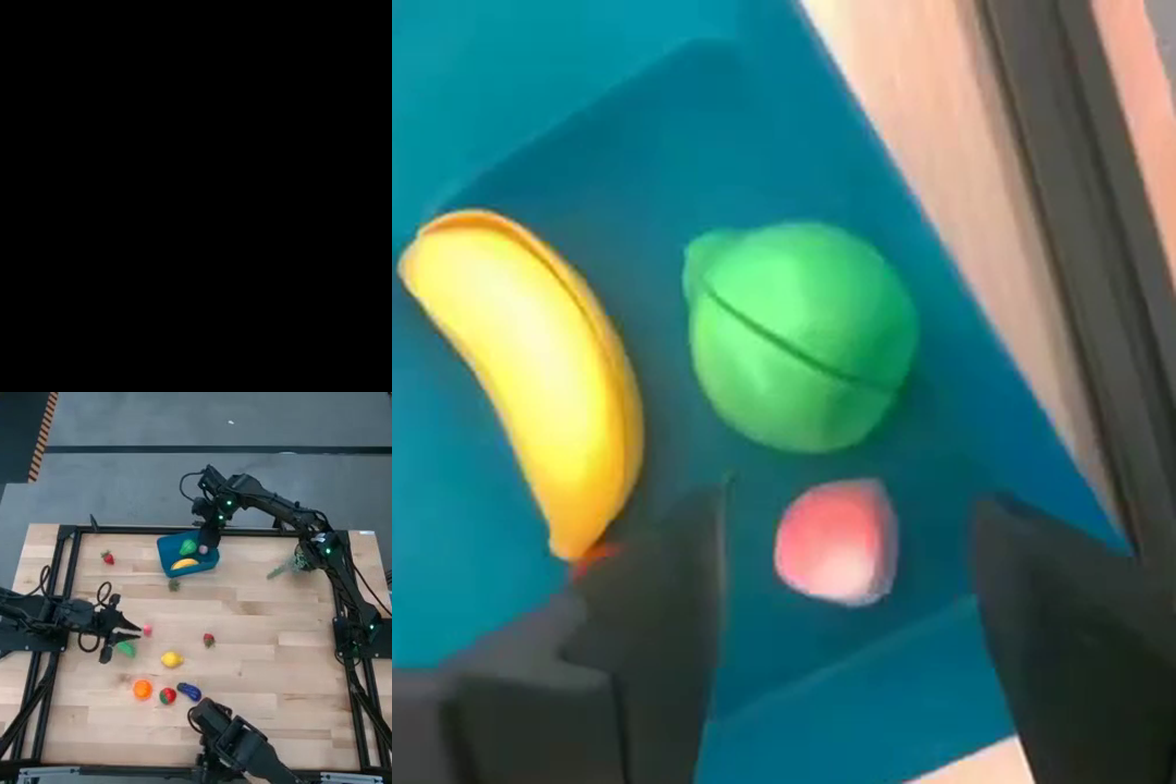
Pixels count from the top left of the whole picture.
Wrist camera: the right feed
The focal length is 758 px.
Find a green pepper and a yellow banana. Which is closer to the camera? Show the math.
Green pepper: pixel (801, 337), depth ≈ 15.0 cm
Yellow banana: pixel (544, 395), depth ≈ 17.4 cm
Depths: 15.0 < 17.4
Closer to the camera: green pepper
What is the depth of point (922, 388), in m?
0.188
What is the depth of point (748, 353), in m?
0.156
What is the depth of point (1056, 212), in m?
0.170
